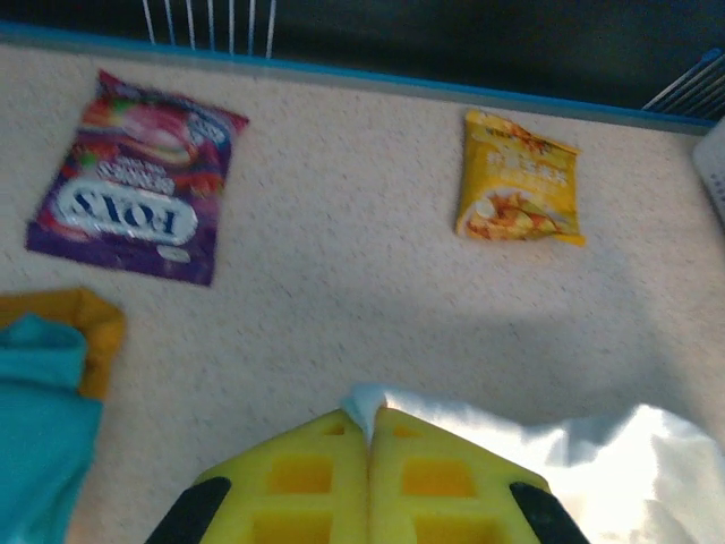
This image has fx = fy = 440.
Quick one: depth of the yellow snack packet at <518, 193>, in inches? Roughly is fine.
18
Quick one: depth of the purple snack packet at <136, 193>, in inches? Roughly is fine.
13
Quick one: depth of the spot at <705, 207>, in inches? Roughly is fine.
22
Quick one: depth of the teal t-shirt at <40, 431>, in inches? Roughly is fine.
10
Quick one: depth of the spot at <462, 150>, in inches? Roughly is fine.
19
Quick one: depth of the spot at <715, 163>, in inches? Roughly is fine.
21
